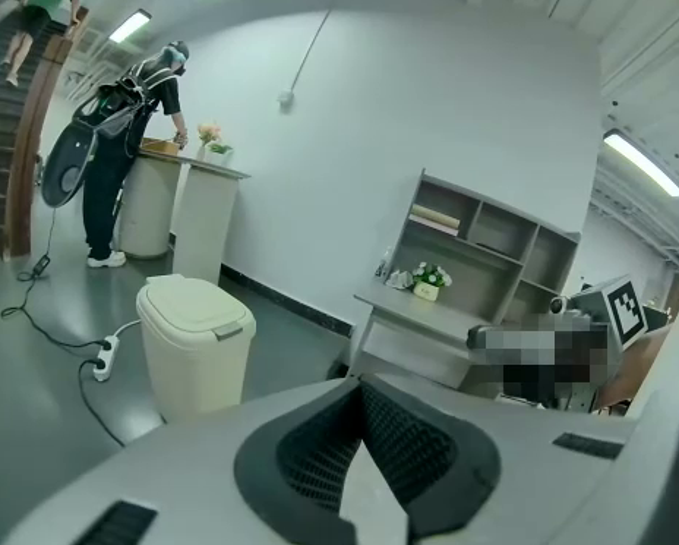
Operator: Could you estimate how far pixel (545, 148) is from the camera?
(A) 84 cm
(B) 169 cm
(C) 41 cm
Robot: (A) 84 cm
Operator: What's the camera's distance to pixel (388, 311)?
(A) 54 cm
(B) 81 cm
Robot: (B) 81 cm
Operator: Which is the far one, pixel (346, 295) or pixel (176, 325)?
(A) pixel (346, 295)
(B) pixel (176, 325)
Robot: (A) pixel (346, 295)
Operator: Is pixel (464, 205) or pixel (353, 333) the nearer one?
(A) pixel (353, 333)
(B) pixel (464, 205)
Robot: (B) pixel (464, 205)
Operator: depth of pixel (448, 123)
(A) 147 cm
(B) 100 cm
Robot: (B) 100 cm
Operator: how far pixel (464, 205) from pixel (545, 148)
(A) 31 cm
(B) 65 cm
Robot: (B) 65 cm
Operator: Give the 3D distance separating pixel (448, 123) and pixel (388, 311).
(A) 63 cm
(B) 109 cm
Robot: (B) 109 cm
